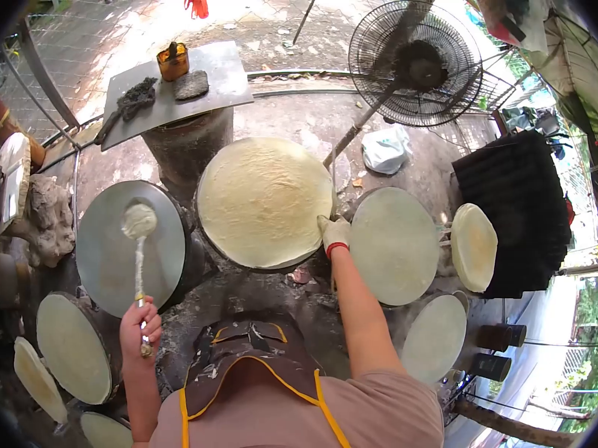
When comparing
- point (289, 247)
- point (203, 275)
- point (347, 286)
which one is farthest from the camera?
point (203, 275)

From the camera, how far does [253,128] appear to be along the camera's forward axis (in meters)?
1.550

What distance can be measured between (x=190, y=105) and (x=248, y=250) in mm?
442

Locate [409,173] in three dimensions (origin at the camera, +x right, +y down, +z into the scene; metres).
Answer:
(0.978, -0.455, 1.839)

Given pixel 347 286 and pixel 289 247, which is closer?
pixel 347 286

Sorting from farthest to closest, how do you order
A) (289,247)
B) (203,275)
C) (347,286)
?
1. (203,275)
2. (289,247)
3. (347,286)

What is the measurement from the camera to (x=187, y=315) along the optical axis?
1.176m

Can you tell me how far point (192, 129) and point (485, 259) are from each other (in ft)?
4.081

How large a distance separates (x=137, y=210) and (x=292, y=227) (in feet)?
1.305

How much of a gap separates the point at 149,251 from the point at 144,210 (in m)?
0.130

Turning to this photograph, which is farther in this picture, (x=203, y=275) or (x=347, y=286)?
(x=203, y=275)

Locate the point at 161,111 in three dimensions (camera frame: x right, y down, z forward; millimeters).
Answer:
(-386, -316, 504)

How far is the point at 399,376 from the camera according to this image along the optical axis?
21.8 cm

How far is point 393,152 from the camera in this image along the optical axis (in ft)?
5.520

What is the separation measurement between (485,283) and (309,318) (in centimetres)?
107.9

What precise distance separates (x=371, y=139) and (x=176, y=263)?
170.5 cm

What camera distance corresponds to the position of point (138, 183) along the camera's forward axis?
532 mm

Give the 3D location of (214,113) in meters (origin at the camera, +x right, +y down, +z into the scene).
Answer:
(-0.245, -0.320, 0.574)

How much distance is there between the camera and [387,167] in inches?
66.07

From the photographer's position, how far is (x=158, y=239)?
0.509 metres

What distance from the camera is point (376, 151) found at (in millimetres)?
1674

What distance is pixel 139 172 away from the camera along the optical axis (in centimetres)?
127.0
